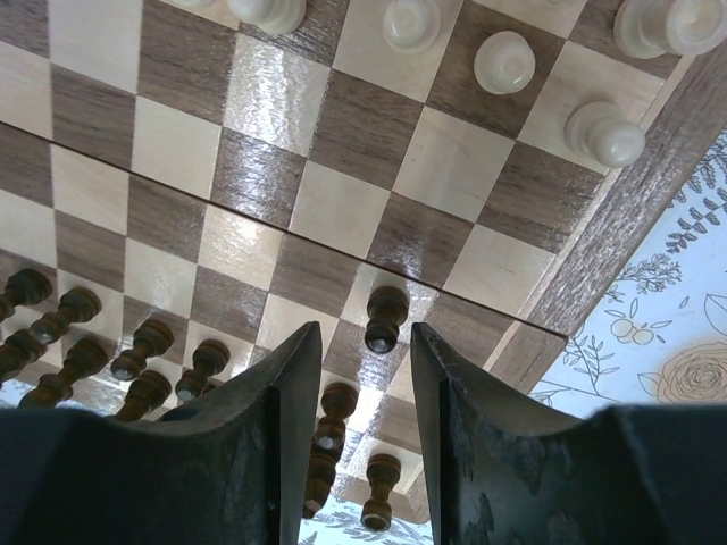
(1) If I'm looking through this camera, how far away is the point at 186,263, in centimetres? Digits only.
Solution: 17.9
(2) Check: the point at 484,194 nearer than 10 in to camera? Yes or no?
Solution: yes
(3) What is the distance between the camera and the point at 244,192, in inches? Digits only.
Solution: 6.3
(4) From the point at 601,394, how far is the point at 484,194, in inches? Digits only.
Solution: 5.0
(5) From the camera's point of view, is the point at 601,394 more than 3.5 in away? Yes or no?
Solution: yes
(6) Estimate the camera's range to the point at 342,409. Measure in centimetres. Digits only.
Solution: 19.1
